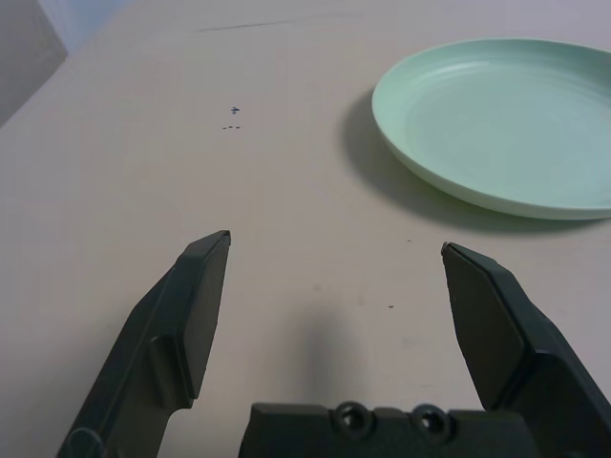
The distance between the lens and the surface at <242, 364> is 6.9 inches.
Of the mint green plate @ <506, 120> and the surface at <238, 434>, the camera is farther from the mint green plate @ <506, 120>.
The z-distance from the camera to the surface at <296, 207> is 9.4 inches.
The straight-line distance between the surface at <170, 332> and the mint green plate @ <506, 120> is 10.3 inches.
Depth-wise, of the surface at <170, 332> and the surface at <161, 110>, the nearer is the surface at <170, 332>.
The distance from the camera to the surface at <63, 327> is 7.9 inches.
